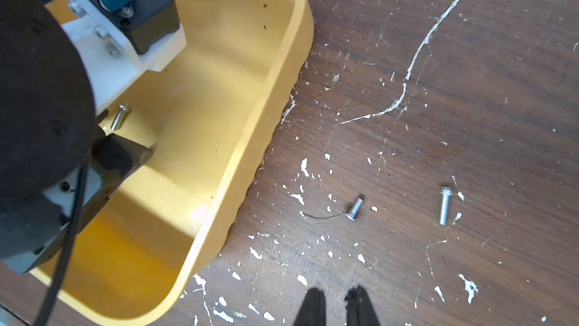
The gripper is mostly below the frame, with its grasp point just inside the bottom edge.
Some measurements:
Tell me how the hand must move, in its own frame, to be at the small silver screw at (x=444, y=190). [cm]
7.6 cm to the right, 3.2 cm down and 10.7 cm forward.
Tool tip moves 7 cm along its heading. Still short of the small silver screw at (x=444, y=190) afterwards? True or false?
True.
